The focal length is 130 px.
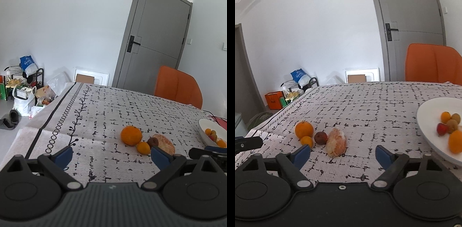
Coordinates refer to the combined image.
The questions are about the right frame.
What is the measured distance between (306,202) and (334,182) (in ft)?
0.493

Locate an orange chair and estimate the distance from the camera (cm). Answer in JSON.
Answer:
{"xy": [437, 65], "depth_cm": 62.2}

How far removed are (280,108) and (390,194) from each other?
8.556 feet

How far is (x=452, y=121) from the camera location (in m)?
0.194

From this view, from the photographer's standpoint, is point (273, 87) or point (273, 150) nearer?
point (273, 150)

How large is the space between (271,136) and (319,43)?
1.735 metres

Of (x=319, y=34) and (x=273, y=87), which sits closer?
(x=319, y=34)

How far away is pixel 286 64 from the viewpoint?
195.1 centimetres

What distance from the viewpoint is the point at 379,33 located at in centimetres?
137.2

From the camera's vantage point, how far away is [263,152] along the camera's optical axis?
9.53 inches

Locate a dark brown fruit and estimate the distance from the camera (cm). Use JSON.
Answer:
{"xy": [320, 138], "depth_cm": 24.2}

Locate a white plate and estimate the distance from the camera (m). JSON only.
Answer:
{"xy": [425, 111], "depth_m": 0.237}

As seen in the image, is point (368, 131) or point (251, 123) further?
point (251, 123)

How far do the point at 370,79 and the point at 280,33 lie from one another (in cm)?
167.1

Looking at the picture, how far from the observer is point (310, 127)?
0.267m

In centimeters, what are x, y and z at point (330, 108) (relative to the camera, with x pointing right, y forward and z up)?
(-5.3, 37.4, 1.5)

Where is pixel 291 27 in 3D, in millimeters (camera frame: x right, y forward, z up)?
(-866, 1563, 1356)

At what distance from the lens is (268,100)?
2.277 metres

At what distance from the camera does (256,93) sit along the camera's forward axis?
7.250 ft

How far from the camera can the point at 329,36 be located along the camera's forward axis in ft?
5.112
